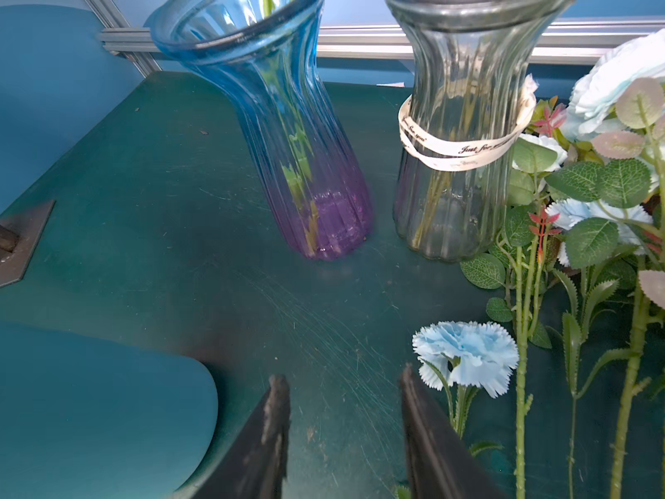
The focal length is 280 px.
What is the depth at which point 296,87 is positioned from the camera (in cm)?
17.7

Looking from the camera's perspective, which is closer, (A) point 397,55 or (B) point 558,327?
(B) point 558,327

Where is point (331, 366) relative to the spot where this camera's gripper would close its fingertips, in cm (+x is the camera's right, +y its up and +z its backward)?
(-0.3, -5.3, -16.6)

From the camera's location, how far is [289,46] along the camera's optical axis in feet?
0.49

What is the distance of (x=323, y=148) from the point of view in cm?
22.2

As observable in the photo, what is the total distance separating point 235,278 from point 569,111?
355mm

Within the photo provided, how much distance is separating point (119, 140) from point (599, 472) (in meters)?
0.78

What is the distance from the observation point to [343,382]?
0.26m

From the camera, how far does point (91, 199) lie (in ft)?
1.55

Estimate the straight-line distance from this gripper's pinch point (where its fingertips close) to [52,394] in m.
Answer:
0.14

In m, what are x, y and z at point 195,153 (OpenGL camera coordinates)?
(-0.233, 0.153, -0.475)

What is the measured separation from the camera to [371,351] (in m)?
0.26

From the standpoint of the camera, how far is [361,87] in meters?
0.46

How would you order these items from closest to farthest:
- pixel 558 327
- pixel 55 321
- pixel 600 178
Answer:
1. pixel 600 178
2. pixel 558 327
3. pixel 55 321

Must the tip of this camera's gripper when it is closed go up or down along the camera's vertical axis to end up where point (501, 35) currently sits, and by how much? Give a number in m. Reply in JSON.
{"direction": "up", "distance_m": 0.141}

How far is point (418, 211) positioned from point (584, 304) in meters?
0.15

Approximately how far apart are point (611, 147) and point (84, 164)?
29.98 inches

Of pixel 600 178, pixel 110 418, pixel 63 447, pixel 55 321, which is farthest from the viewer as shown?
pixel 55 321

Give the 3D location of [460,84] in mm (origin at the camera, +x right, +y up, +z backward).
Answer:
(71, 86, -150)

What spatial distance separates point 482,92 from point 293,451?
278 mm

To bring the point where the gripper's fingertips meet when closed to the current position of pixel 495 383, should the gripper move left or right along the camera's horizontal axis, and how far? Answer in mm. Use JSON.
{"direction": "right", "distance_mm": 113}

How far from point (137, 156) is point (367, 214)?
0.46 metres

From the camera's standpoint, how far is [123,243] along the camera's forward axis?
1.323ft

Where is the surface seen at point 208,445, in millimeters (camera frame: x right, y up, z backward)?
(-105, -154, -245)

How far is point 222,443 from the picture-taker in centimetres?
25.2

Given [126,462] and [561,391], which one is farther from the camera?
[561,391]
